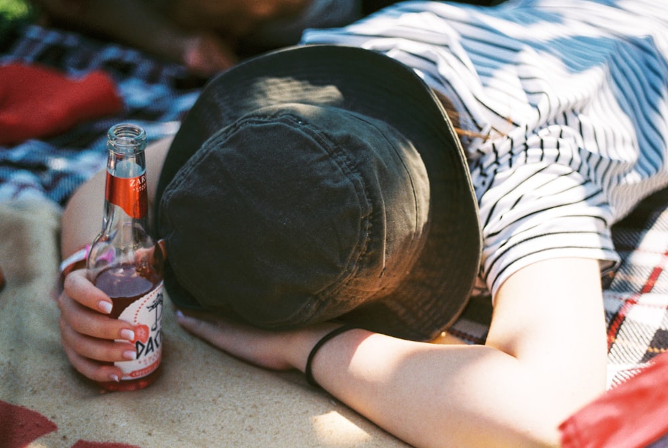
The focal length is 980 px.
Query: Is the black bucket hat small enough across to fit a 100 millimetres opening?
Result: no
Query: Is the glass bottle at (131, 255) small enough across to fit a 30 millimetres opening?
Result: no
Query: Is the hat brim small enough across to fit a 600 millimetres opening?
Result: yes
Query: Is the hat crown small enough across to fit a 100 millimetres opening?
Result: no
